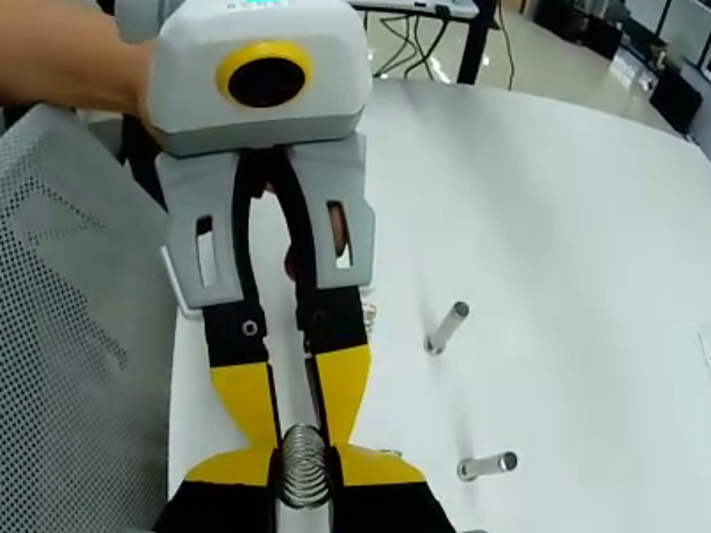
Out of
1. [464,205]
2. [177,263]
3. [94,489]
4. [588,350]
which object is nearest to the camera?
[177,263]

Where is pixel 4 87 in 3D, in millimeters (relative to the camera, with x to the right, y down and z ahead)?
(-239, -137, 152)

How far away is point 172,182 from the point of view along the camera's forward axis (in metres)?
0.124

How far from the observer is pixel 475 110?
487 mm

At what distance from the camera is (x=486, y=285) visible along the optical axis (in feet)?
1.021

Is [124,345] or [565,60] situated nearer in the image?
[124,345]

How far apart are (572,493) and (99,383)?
0.365 m

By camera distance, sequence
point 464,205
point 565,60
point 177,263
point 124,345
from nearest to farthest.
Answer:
point 177,263
point 124,345
point 464,205
point 565,60

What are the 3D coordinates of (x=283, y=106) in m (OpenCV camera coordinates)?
(-0.021, -0.050, 0.107)

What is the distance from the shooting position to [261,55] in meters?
0.083

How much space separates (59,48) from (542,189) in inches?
18.89

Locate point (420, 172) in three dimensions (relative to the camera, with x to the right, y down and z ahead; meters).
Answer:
(0.072, -0.100, 0.388)

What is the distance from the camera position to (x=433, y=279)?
30.8 cm

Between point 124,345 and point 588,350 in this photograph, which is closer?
point 124,345

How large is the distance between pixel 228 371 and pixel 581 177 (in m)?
0.501

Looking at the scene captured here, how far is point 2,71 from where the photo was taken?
0.142 meters

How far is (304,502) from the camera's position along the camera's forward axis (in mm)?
93

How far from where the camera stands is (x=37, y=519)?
0.116 m

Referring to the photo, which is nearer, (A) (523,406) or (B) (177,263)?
(B) (177,263)

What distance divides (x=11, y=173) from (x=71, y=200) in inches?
2.14

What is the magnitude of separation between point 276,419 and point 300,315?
0.040 metres

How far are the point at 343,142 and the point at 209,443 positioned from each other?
20.1cm

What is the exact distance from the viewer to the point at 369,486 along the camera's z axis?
8.0cm
